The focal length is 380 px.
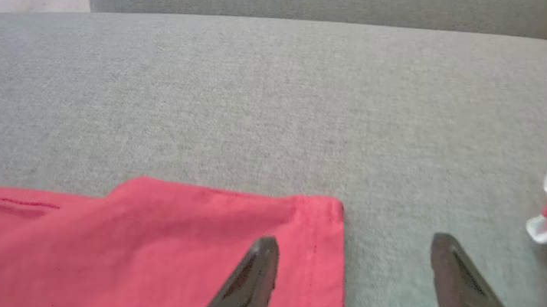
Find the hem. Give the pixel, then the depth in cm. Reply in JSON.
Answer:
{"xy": [321, 293], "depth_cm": 13.6}

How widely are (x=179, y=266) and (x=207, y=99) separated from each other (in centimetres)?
10.9

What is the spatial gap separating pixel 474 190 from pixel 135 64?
21.3cm

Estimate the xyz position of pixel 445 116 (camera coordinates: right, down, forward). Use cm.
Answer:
(9.5, -2.2, 20.2)

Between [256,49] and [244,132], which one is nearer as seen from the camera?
[244,132]

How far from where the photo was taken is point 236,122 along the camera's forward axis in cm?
21.3

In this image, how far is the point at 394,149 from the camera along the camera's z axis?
188 mm

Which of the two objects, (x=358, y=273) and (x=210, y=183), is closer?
(x=358, y=273)

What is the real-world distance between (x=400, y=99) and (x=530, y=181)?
0.275ft

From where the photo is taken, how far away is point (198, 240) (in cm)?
15.5

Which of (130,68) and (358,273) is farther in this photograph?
(130,68)

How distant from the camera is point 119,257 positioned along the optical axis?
152 mm

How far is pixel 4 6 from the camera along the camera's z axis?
45.82 inches

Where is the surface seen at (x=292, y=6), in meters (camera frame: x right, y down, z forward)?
(0.022, -0.150, 0.422)

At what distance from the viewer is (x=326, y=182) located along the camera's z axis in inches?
7.04

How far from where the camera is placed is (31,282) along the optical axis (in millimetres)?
150

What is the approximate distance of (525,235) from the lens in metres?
0.15

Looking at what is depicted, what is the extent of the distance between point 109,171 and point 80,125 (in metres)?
0.04
